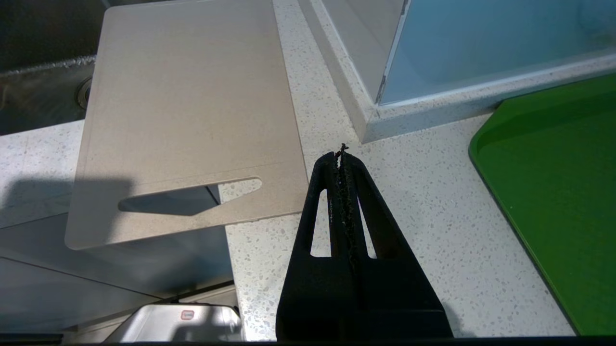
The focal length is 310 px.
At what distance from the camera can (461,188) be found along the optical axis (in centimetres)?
34.3

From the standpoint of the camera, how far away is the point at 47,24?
64.9 cm

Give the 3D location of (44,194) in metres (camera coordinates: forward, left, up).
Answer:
(0.337, 0.291, -0.022)

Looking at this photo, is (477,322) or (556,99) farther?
(556,99)

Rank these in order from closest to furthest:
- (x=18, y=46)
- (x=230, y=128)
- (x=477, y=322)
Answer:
(x=477, y=322) → (x=230, y=128) → (x=18, y=46)

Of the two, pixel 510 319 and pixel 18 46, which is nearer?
pixel 510 319

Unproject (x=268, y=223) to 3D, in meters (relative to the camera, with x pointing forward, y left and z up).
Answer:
(0.323, 0.043, -0.051)

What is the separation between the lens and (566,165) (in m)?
0.360

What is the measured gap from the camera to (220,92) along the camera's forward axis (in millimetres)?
390

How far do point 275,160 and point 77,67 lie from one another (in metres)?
0.655

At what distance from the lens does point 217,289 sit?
3.420ft

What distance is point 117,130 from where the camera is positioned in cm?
36.2

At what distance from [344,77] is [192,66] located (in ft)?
0.662

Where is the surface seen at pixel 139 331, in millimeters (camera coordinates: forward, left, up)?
(825, 456, -423)

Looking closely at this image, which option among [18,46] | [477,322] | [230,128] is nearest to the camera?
[477,322]

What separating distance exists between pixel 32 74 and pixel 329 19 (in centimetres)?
71.8

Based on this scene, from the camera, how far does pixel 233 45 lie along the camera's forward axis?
1.397 feet

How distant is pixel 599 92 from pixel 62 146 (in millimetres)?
656

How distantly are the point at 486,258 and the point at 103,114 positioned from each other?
1.506 feet

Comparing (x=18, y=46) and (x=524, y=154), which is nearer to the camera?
(x=524, y=154)

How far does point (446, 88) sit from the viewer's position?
349mm

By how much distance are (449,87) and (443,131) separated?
0.055 metres

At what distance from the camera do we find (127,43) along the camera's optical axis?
422mm
